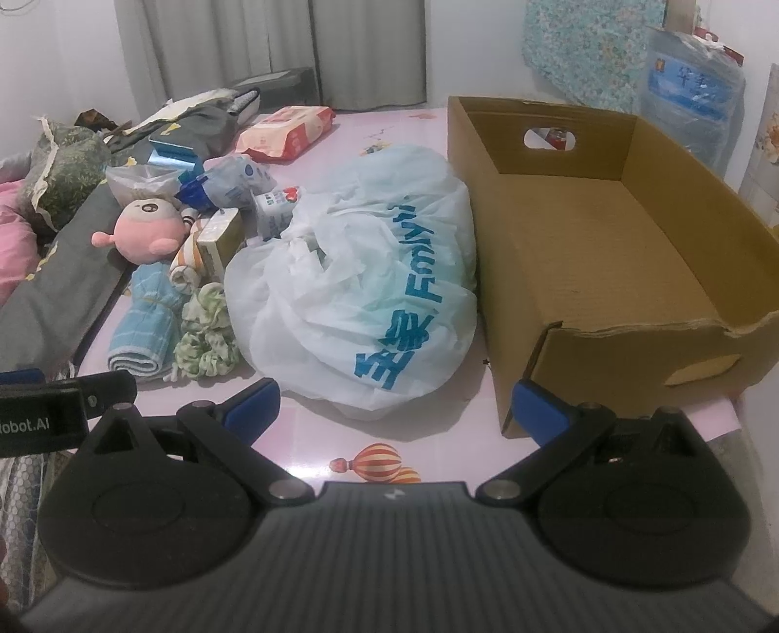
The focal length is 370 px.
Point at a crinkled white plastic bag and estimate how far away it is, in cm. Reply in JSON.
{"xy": [360, 291], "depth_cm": 20.3}
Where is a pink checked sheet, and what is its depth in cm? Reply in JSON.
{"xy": [389, 429], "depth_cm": 23.2}
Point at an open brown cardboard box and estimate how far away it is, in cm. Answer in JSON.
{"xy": [608, 233], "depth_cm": 36.5}
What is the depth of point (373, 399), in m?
0.19
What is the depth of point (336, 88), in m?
2.09
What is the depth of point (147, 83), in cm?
188.8
